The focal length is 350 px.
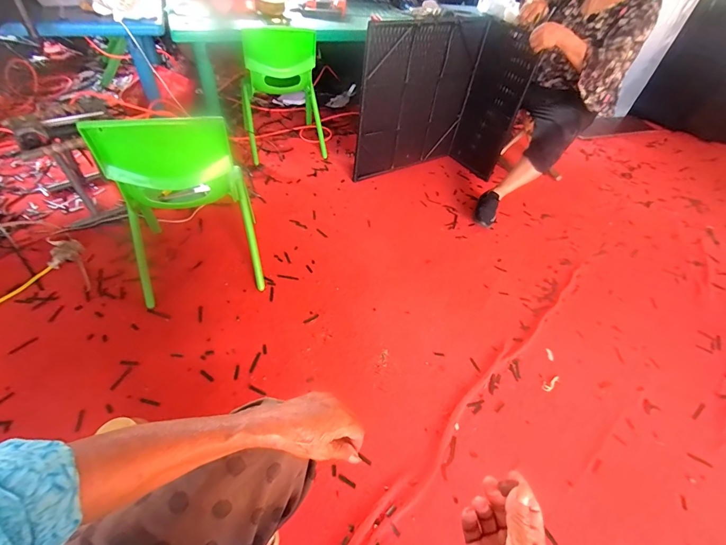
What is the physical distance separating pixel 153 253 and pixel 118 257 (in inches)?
3.97

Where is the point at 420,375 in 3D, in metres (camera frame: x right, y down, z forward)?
(0.162, 0.287, 0.980)

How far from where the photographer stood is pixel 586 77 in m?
1.28

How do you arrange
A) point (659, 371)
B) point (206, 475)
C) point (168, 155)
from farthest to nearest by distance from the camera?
point (659, 371) → point (168, 155) → point (206, 475)

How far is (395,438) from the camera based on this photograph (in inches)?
33.73

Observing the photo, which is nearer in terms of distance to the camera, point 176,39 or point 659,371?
point 659,371

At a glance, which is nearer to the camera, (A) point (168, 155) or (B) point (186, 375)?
(A) point (168, 155)

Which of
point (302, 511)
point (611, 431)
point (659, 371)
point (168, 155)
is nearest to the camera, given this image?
point (302, 511)

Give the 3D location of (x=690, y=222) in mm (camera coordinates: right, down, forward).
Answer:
(1550, -234, 1660)

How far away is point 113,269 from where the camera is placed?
1123 mm

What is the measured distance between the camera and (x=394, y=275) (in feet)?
4.10

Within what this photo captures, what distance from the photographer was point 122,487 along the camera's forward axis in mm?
301

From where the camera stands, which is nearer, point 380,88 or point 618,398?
point 618,398

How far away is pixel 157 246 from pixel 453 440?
112.2 centimetres

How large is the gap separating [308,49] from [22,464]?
1584 millimetres

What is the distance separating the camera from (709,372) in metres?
1.06

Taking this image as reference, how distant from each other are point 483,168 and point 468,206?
0.29 m

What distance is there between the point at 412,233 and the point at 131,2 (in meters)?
1.33

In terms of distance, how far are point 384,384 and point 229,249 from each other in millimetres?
739

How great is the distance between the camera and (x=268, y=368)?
37.84 inches

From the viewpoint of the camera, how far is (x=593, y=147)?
2.17 meters

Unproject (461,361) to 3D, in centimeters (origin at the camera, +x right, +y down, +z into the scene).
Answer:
(28.7, 25.9, 102.2)

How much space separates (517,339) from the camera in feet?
3.58
